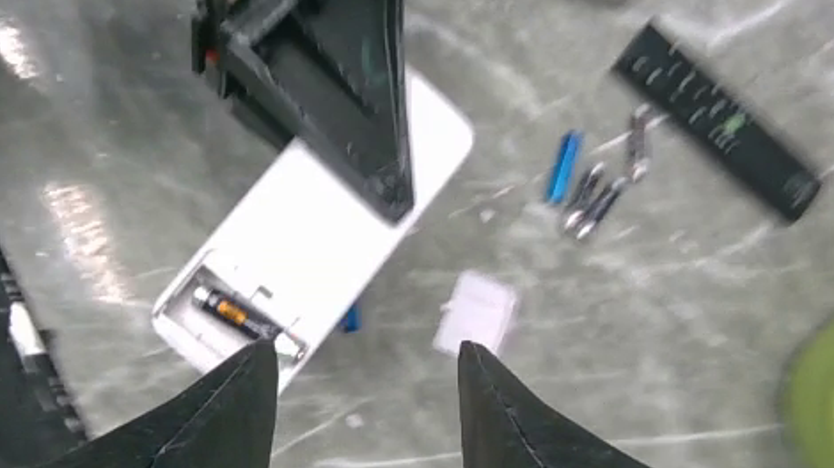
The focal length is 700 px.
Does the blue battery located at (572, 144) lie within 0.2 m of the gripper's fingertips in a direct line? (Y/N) N
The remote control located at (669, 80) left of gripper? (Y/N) N
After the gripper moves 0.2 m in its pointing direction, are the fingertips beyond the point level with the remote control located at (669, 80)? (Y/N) N
